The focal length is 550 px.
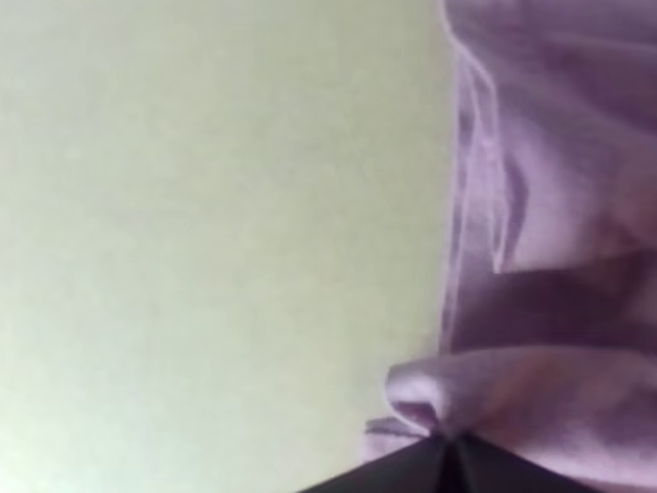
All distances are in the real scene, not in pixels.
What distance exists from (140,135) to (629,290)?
0.146 metres

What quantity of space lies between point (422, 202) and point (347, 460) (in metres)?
0.070

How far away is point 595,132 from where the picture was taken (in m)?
0.118

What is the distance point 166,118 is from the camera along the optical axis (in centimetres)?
16.1

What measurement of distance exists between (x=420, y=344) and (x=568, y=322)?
0.123 ft

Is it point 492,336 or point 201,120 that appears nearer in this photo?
point 492,336

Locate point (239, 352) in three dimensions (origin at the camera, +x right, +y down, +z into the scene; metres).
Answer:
(-0.025, 0.028, 0.147)

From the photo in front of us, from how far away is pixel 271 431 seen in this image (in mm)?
142

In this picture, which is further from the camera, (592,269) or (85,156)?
(85,156)

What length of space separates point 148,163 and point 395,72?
0.253 feet

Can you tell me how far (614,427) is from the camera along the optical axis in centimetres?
11.4

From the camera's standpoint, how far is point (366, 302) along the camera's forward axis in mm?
139

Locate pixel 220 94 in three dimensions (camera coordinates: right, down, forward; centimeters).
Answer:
(-3.3, -4.5, 15.7)

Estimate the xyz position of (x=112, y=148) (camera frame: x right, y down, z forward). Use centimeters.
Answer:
(-7.0, -3.2, 16.5)

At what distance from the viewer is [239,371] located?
0.146 meters

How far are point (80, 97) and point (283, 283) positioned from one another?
10.1cm

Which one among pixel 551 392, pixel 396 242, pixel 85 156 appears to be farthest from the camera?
pixel 85 156

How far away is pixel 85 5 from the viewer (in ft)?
0.585

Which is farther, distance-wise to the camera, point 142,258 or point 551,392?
point 142,258

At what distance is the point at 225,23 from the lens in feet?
0.525

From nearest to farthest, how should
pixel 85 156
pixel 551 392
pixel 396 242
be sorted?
pixel 551 392, pixel 396 242, pixel 85 156

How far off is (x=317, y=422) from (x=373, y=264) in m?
0.044

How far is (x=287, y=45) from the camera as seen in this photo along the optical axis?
154 millimetres
